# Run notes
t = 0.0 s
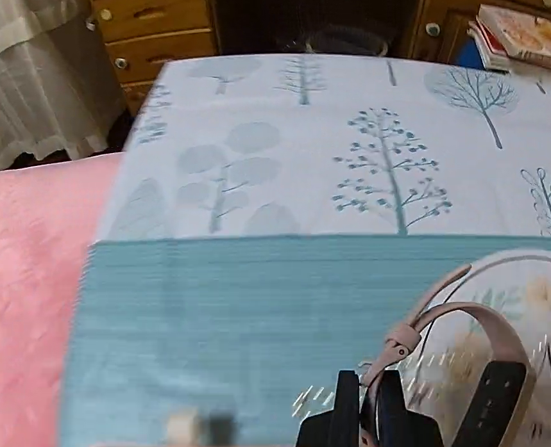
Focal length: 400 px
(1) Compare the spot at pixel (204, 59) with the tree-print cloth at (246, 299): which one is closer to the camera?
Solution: The tree-print cloth at (246, 299) is nearer the lens.
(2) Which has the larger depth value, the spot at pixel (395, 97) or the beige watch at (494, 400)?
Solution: That's the spot at pixel (395, 97).
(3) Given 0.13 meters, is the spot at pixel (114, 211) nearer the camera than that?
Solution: no
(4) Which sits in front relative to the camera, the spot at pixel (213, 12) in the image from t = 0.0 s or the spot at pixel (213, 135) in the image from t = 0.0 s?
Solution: It looks like the spot at pixel (213, 135) in the image from t = 0.0 s is nearer.
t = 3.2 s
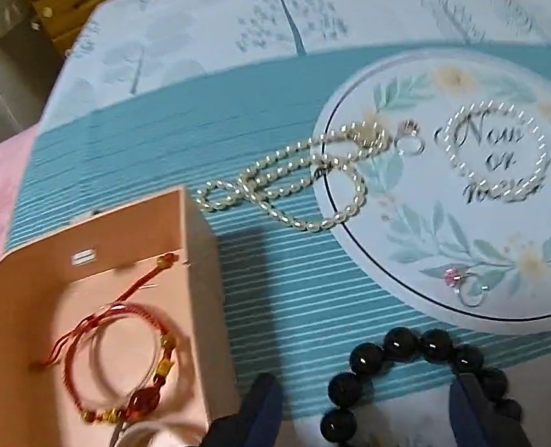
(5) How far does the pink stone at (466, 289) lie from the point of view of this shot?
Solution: It's about 0.167 meters away.
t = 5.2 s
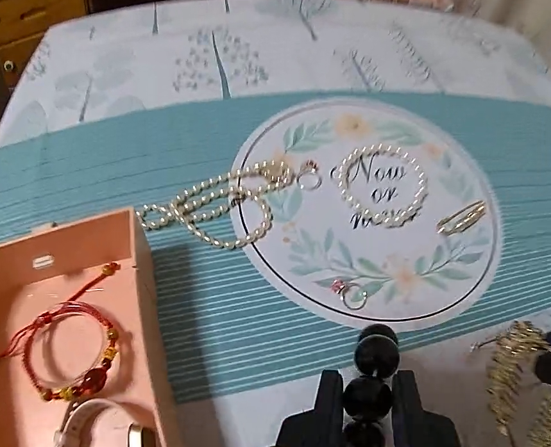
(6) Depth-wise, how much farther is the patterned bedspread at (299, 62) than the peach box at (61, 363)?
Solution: By about 0.157 meters.
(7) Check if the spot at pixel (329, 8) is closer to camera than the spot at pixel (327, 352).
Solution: no
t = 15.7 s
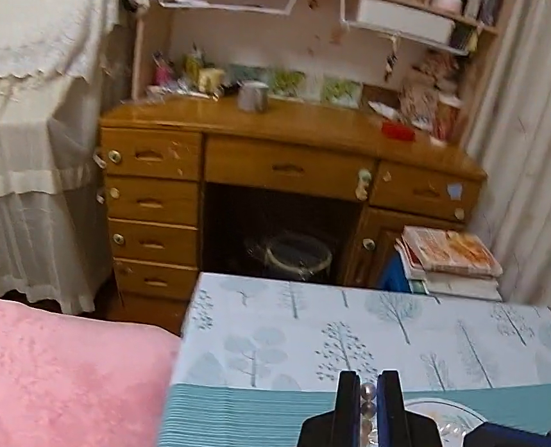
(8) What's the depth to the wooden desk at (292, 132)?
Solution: Around 1.106 meters.
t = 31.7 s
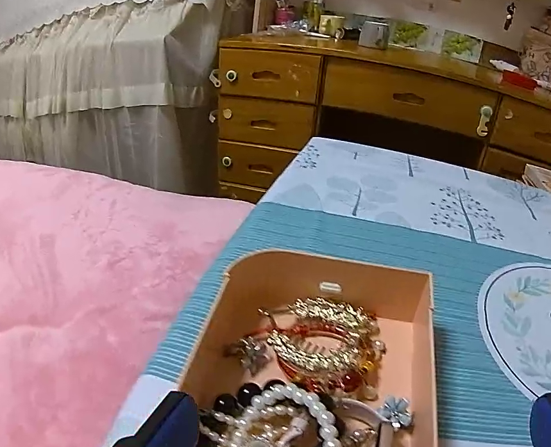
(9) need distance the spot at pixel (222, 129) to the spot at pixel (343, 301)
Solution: It's about 1.092 meters.
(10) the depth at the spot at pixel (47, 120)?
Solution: Close to 1.340 meters.
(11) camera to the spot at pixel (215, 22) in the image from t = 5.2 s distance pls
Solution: The depth is 0.390 meters.
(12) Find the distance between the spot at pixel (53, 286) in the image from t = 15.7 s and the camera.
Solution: That's 1.254 meters.
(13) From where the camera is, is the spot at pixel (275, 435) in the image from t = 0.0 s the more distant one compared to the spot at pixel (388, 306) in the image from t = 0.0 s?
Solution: no
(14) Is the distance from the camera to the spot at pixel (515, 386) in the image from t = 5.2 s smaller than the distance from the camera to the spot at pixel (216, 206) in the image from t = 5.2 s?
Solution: yes
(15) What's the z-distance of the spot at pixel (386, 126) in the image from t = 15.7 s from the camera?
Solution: Its depth is about 1.242 meters.
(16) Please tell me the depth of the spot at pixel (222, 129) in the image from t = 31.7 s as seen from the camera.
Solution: 1.275 meters or so.
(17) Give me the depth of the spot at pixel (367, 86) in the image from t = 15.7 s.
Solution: The camera is 1.487 meters from the spot at pixel (367, 86) in the image from t = 15.7 s.
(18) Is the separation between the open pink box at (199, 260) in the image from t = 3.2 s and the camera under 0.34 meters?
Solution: yes
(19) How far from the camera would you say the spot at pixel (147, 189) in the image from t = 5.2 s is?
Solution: That's 0.266 meters.
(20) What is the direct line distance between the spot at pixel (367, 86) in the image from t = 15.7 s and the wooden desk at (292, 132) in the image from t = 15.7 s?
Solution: About 0.571 meters apart.
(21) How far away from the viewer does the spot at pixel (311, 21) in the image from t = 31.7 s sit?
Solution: Maybe 1.376 meters.
